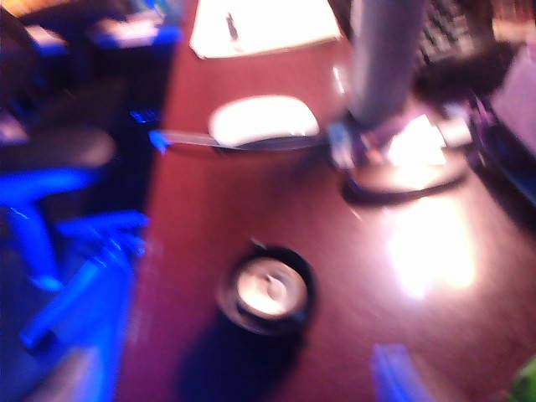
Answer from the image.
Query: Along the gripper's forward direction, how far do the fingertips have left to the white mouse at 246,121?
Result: About 350 mm along the axis.
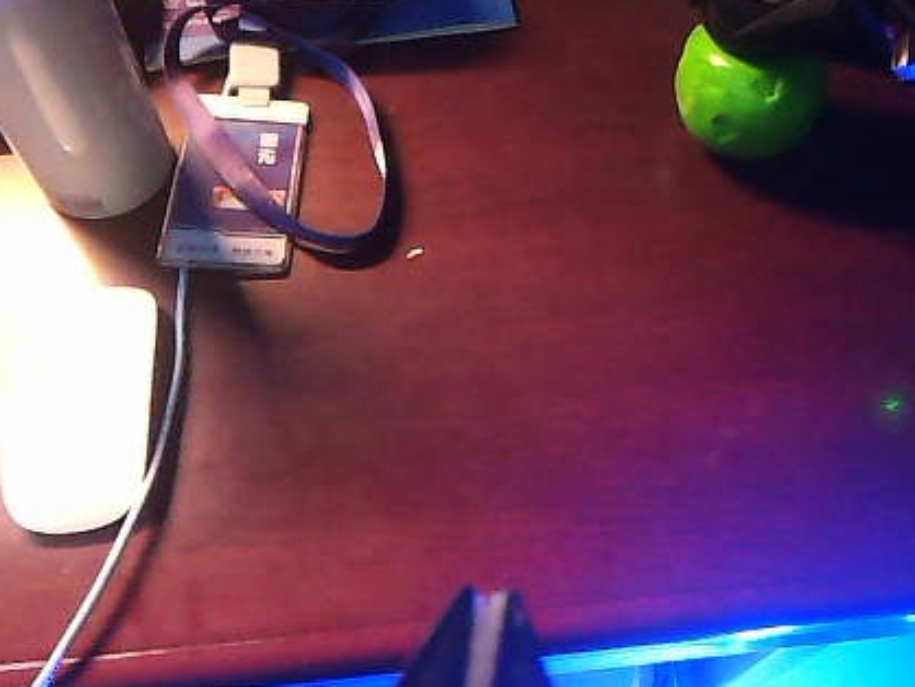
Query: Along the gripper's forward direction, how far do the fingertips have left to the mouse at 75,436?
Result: About 263 mm along the axis.
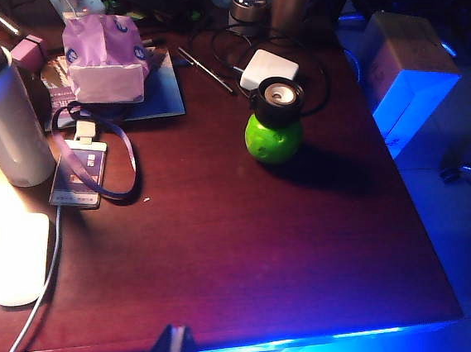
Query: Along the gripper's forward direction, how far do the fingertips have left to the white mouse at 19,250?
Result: About 281 mm along the axis.
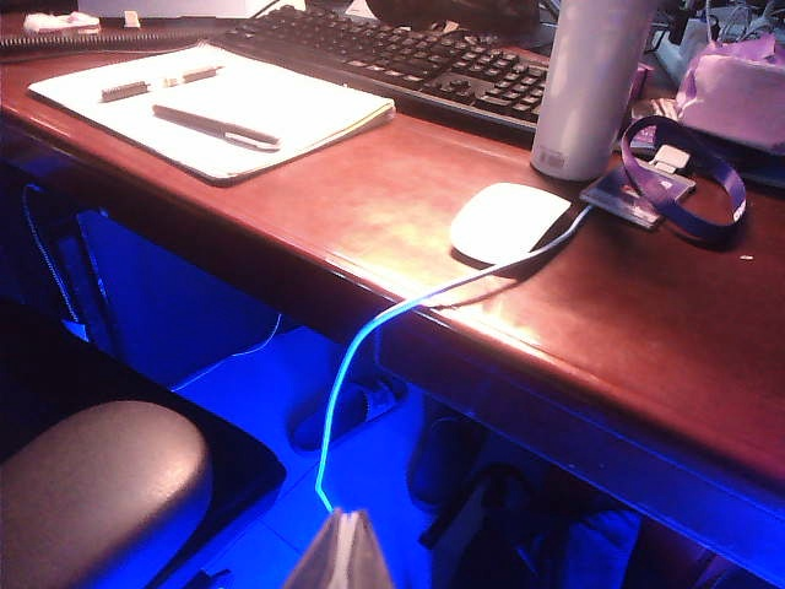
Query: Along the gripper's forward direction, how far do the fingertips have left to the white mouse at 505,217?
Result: About 303 mm along the axis.
